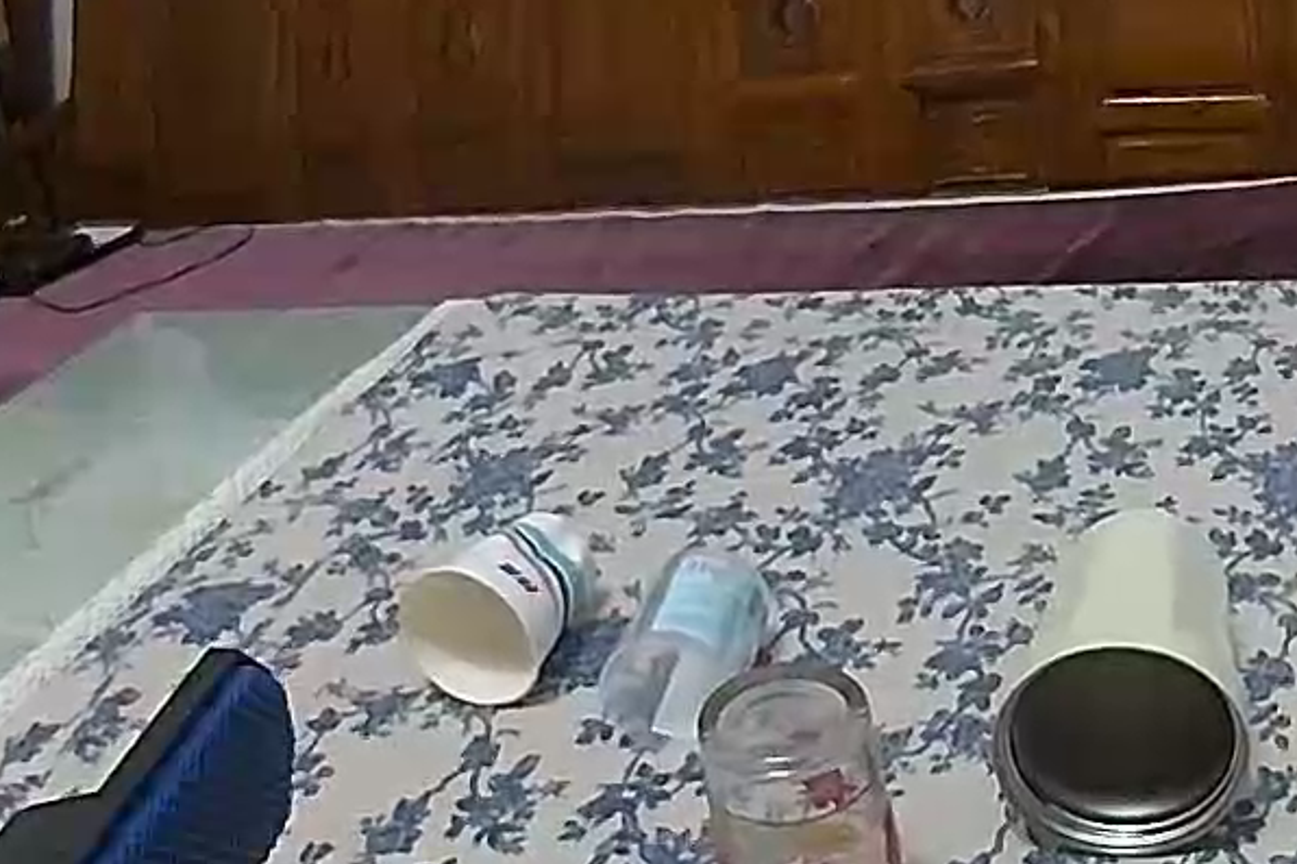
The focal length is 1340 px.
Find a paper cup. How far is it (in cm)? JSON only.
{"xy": [484, 619], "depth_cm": 56.4}
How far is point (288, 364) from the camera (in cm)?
101.2
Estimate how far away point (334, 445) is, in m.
0.857
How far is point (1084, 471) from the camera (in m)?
0.716
